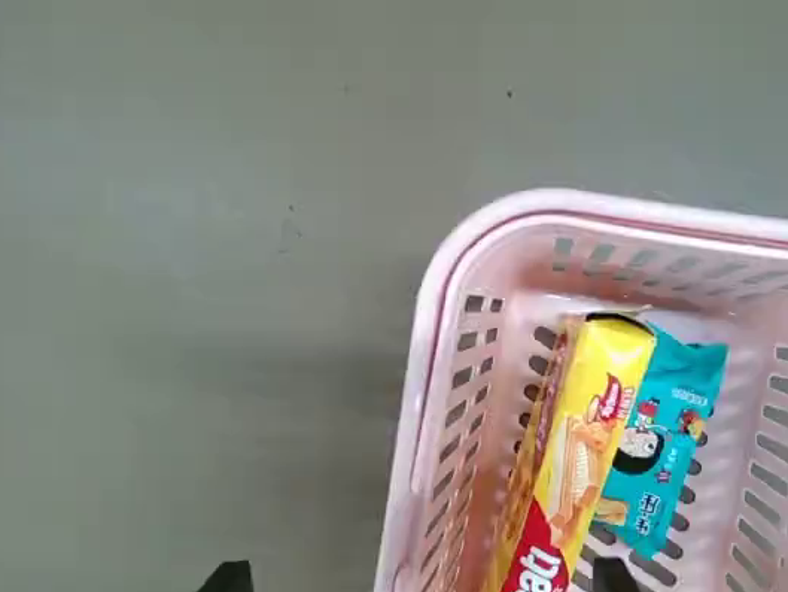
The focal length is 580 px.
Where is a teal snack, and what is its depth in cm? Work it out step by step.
Pixel: (671, 413)
Opposite edges: (629, 544), (690, 344)
Size in the image = √((690 − 629)² + (544 − 344)²) = 209 px
Real size ≈ 11.8 cm
Depth = focal length × real size / size in the image = 580 × 11.8 / 209 = 32.7 cm
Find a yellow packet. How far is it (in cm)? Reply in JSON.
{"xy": [601, 354], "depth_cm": 26.0}
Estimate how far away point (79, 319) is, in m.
0.405
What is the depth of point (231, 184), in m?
0.379
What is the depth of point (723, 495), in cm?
34.9
